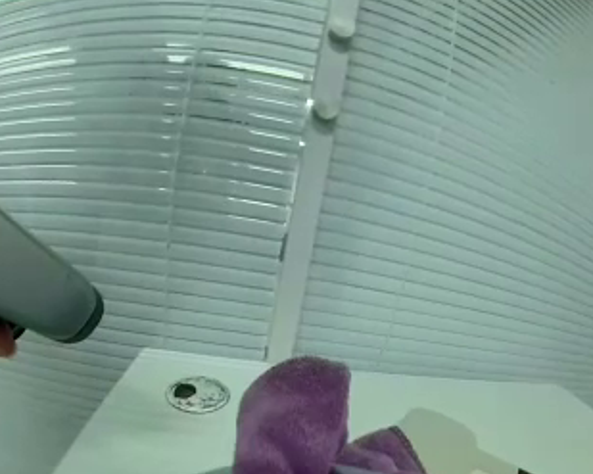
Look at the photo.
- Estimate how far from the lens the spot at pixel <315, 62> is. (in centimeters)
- approx. 37.2 cm
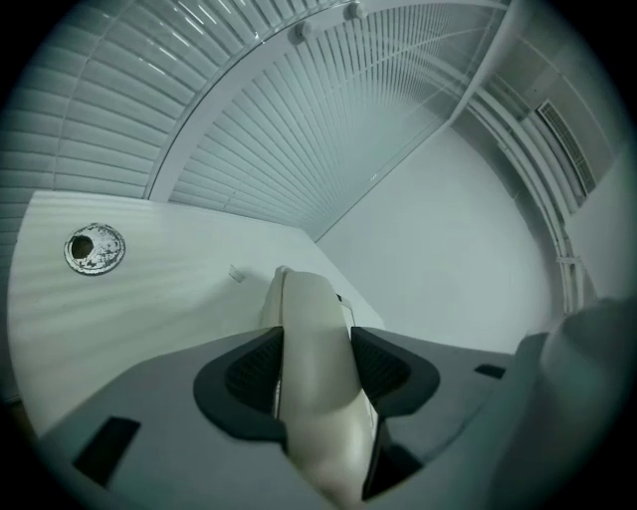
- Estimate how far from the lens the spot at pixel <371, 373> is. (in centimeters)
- approx. 6.8 cm
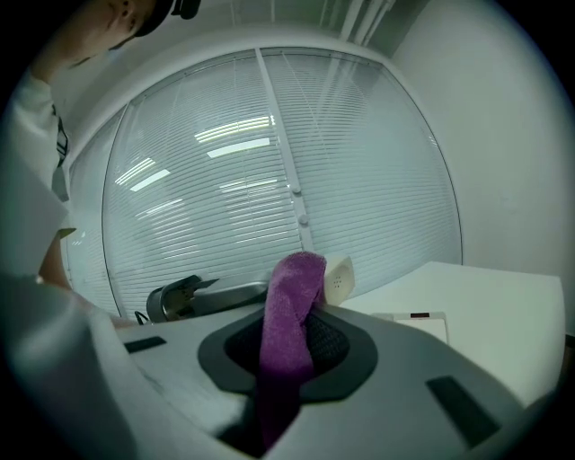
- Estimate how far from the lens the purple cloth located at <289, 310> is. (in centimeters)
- approx. 7.6 cm
